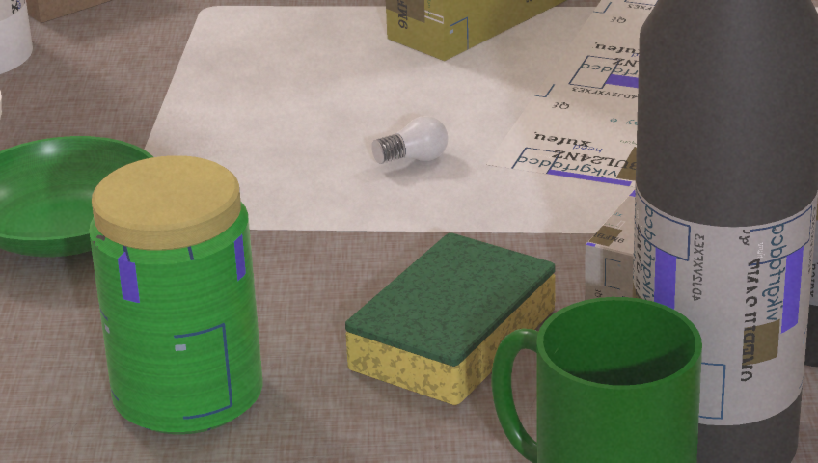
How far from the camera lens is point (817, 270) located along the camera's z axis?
1.085m

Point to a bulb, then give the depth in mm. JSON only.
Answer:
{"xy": [413, 142], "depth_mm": 1313}

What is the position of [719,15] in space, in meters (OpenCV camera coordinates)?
(0.139, -0.097, 0.908)

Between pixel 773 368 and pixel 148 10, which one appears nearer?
pixel 773 368

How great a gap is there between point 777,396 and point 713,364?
0.043 metres

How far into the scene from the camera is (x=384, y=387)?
3.653 feet

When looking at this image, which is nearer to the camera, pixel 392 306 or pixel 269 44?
pixel 392 306

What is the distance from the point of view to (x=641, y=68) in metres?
0.946

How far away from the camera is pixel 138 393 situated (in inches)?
42.04

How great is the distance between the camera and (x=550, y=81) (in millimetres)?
1424

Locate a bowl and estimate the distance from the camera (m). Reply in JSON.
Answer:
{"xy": [55, 191], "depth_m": 1.302}

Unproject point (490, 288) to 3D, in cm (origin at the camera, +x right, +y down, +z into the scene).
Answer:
(4.6, 3.2, 113.5)

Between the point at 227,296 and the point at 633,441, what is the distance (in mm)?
240

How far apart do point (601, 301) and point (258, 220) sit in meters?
0.358

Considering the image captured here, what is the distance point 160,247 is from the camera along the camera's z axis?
101.9 centimetres

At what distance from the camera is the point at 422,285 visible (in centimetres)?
114.1

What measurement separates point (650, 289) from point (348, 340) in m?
0.199

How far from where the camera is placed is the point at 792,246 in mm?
964

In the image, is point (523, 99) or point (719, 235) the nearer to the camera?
point (719, 235)
